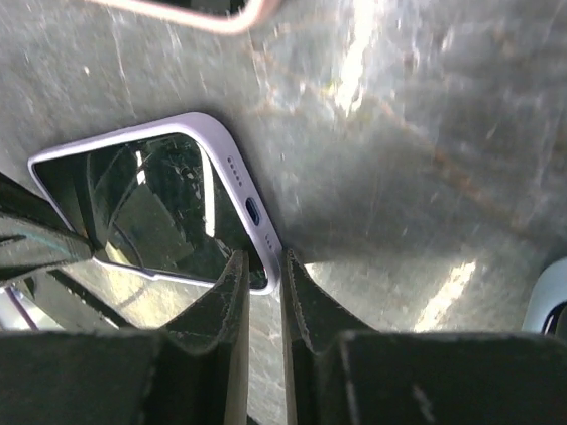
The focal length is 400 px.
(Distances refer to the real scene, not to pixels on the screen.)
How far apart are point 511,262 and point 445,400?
85 mm

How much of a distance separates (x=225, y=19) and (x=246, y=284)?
0.070 metres

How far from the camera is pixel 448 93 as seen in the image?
0.288ft

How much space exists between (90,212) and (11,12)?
96 millimetres

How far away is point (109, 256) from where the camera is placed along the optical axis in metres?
0.221

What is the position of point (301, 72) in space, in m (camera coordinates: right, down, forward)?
(0.005, -0.037, 0.105)

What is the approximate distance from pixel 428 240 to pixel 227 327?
0.064 metres

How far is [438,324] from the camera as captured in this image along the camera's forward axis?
0.426 ft

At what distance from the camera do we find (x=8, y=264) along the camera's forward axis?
0.688 ft

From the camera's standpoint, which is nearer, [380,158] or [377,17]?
[377,17]

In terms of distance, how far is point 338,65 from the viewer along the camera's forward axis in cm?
9.8

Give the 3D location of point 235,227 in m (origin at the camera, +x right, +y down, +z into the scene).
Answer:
(-0.017, 0.005, 0.141)

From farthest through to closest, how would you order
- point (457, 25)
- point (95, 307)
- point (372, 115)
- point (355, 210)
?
1. point (95, 307)
2. point (355, 210)
3. point (372, 115)
4. point (457, 25)

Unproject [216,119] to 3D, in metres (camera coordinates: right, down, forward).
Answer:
(-0.023, -0.031, 0.131)

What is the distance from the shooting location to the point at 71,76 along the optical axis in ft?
0.539

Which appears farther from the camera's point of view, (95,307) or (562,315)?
(95,307)

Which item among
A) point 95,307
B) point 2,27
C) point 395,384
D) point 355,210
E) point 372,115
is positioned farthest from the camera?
point 95,307

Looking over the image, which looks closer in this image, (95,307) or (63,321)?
(95,307)

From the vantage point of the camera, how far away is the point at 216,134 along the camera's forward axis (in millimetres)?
127

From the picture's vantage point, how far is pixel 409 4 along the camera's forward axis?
0.082 meters

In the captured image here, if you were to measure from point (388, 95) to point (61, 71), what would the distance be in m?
0.145

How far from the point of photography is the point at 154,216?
6.66 inches

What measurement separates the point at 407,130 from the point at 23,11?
0.162 m
